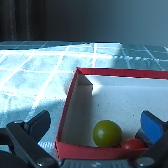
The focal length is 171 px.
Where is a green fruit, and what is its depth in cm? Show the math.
Pixel: (107, 133)
Edge pixels: (92, 133), (122, 133)
Size in the image = 122 − 92 = 30 px
True size ≈ 3.4 cm
Distance = focal length × true size / size in the image = 171 × 3.4 / 30 = 19.4 cm
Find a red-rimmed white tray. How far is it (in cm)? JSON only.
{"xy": [142, 73], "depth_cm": 32.9}
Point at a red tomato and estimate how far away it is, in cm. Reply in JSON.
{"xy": [132, 144], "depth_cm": 17.0}
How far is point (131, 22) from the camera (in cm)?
110.1
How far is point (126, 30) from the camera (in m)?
1.135
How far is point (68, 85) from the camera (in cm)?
32.4
